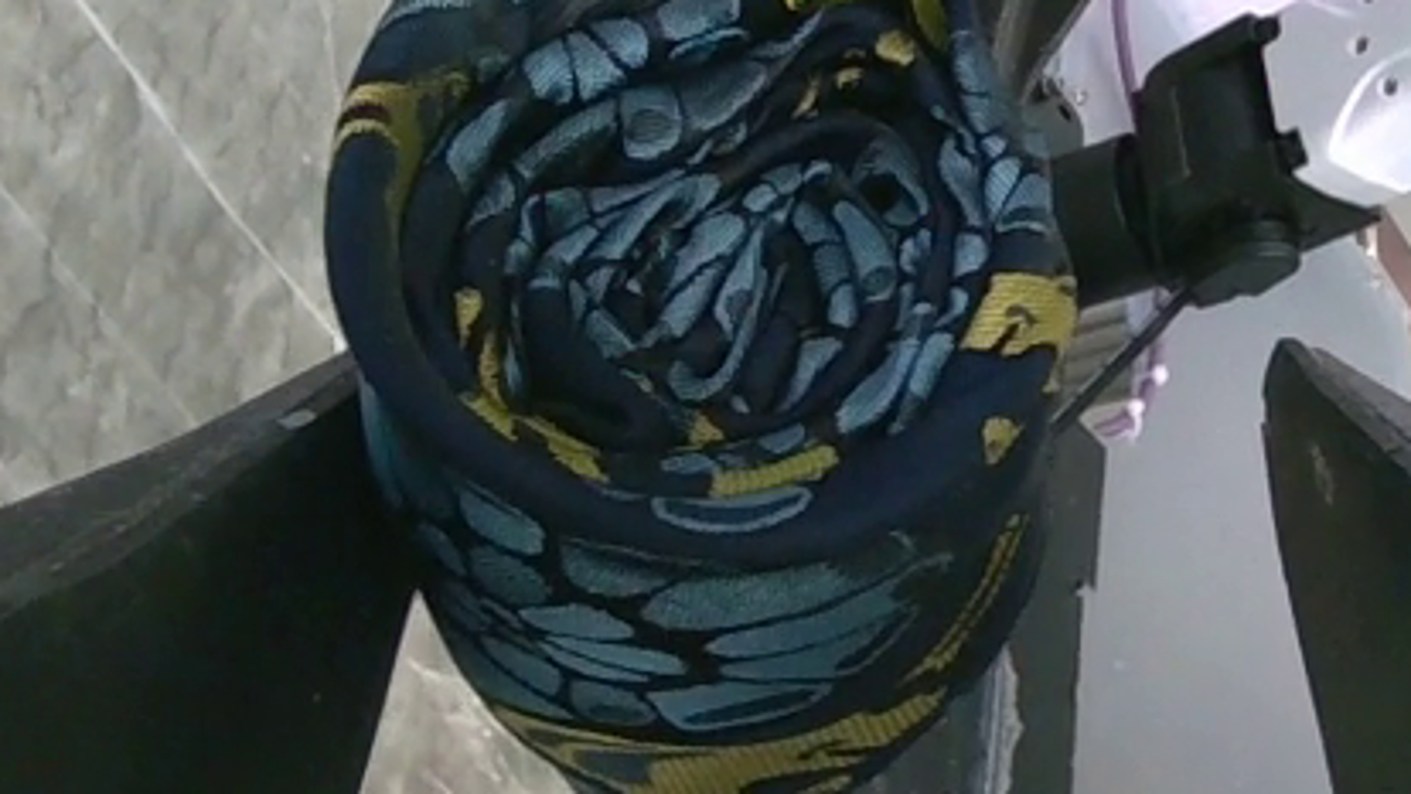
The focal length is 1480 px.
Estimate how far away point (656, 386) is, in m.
0.123
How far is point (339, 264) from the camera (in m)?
0.112
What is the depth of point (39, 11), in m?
0.308
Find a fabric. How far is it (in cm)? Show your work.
Position in the image: (700, 264)
Edge pixels: (367, 423), (1063, 255)
Size in the image = √((1063 − 367)² + (423 − 255)²) = 716 px
Physical size ≈ 5.8 cm
Distance = focal length × physical size / size in the image = 1480 × 5.8 / 716 = 12.0 cm
